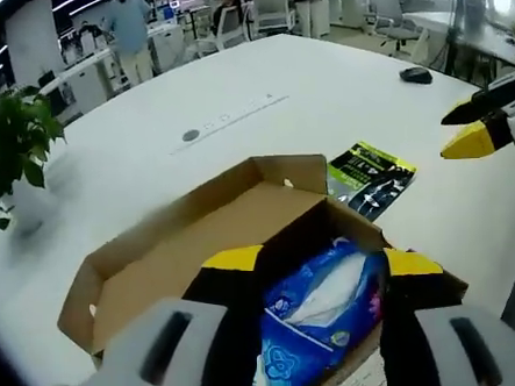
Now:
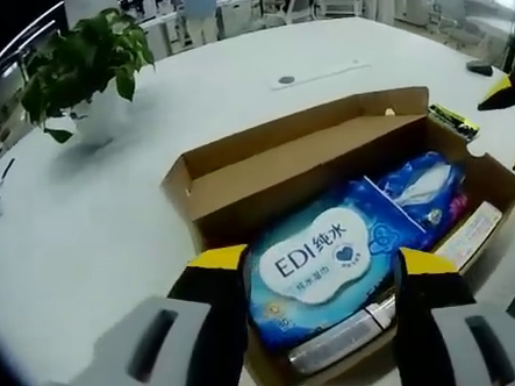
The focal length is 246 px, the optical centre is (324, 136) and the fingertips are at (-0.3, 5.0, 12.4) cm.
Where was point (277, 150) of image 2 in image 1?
[177, 240]
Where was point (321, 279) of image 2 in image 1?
out of view
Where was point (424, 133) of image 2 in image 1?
[327, 218]
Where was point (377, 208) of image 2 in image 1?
[268, 330]
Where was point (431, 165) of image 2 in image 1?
[339, 262]
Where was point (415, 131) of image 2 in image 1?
[315, 216]
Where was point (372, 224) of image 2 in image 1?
[267, 347]
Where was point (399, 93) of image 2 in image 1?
[295, 161]
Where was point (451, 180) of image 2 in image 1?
[364, 284]
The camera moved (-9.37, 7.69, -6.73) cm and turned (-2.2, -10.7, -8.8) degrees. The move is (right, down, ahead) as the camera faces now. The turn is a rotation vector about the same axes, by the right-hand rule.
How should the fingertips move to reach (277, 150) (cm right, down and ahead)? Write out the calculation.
Same point in image 1: (177, 240)
Lens distortion: too large to triangulate
Depth by eye ≈ 33.8 cm
Right of the camera = (x - centre x) · depth / focal length = (277 - 324) · 33.8 / 246 = -6.5 cm
Down from the camera = (y - centre y) · depth / focal length = (150 - 136) · 33.8 / 246 = 1.9 cm
From the fingertips = (right, down, depth) - fingertips = (-6.5, 1.9, 33.8) - (-0.3, 5.0, 12.4) = (-6.2, -3.1, 21.4) cm
Between the fingers? no
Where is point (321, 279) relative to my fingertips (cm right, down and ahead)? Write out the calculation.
Same point in image 1: out of view, so can't triangulate
Depth by eye ≈ 18.8 cm
Right of the camera ≈ -0.3 cm
Down from the camera ≈ 12.4 cm
From the fingertips = (right, down, depth) - fingertips = (-0.3, 12.4, 18.8) - (-0.3, 5.0, 12.4) = (0.0, 7.4, 6.4) cm
Between the fingers? no
